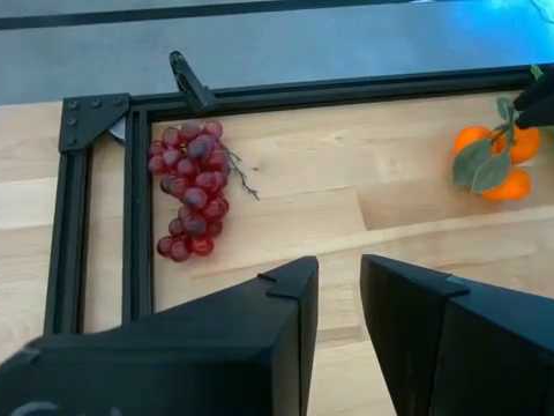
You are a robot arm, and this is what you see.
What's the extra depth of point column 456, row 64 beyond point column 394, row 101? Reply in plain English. The depth of point column 456, row 64 minus the depth of point column 394, row 101 comes out to 1211mm.
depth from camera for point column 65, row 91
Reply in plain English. Relative to the camera, point column 65, row 91 sits at a depth of 1497mm.
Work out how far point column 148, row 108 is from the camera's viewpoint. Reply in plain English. Point column 148, row 108 appears at a camera distance of 366mm.
